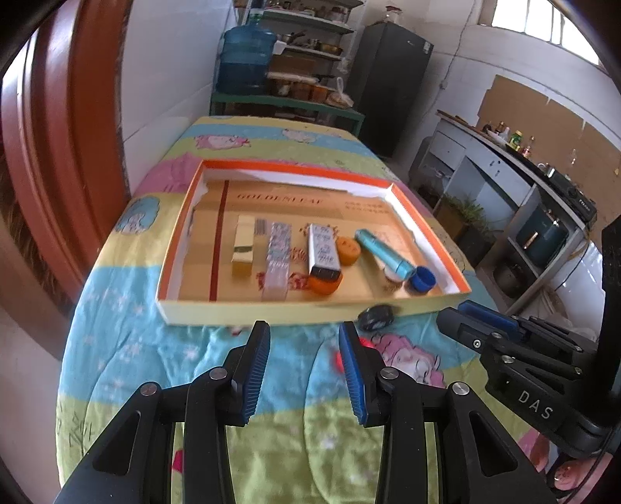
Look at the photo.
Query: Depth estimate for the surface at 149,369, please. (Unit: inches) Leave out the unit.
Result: 5.1
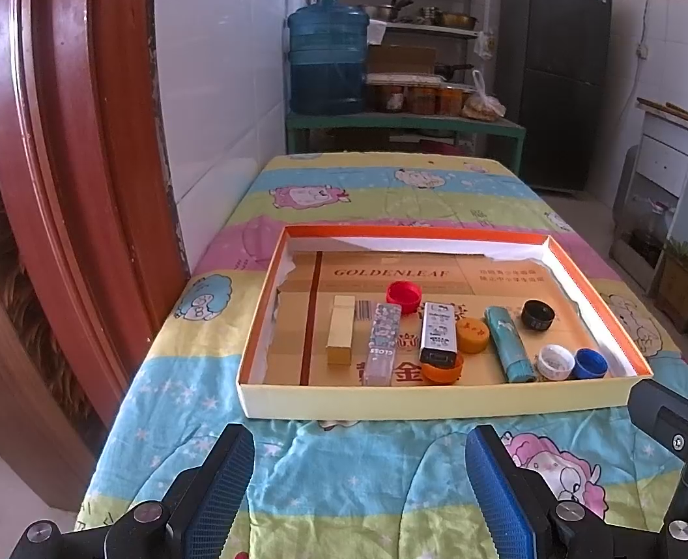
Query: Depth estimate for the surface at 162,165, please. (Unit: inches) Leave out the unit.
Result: 13.5
